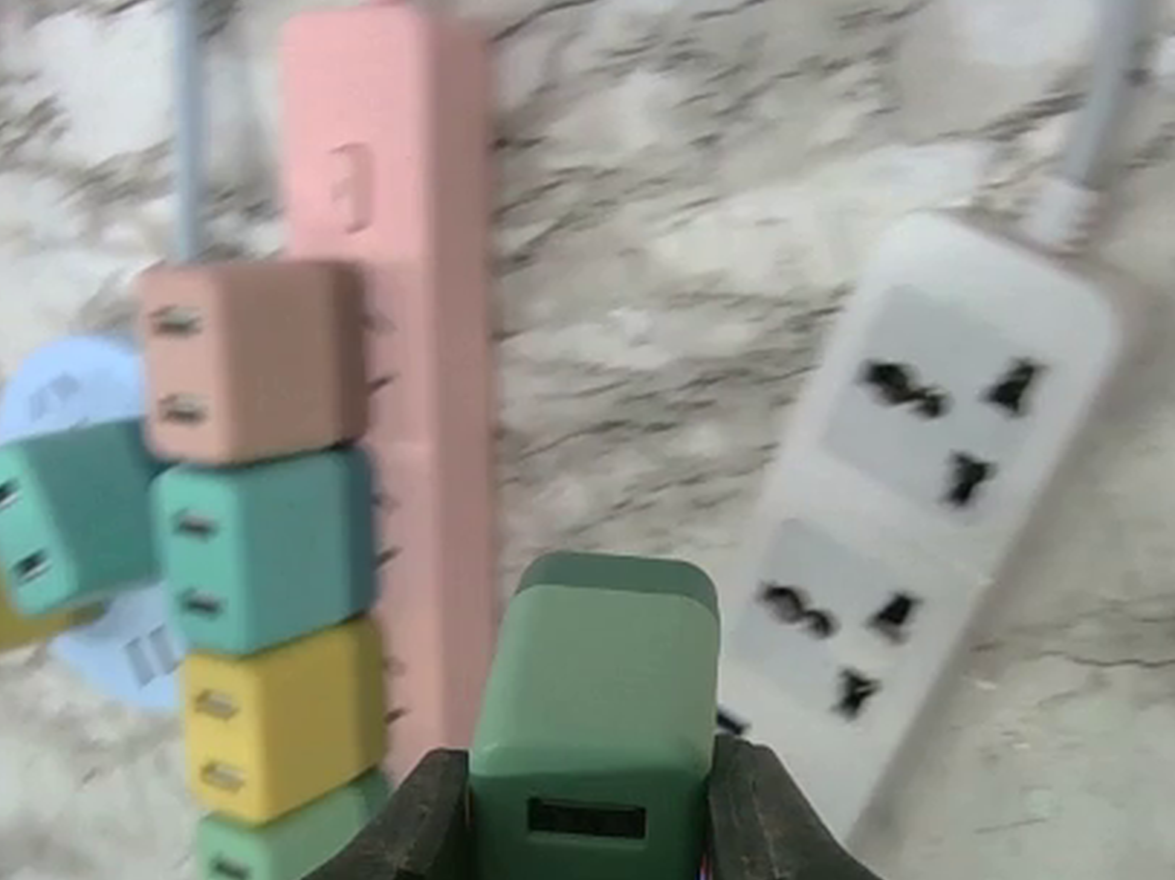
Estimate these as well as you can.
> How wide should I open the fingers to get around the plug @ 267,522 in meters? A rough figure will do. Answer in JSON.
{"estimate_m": 0.05}
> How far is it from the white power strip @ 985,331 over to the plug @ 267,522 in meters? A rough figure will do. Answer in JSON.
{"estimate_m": 0.15}
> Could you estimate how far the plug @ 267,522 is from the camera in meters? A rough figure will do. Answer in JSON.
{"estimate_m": 0.27}
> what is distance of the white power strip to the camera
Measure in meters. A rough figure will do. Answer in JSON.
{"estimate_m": 0.22}
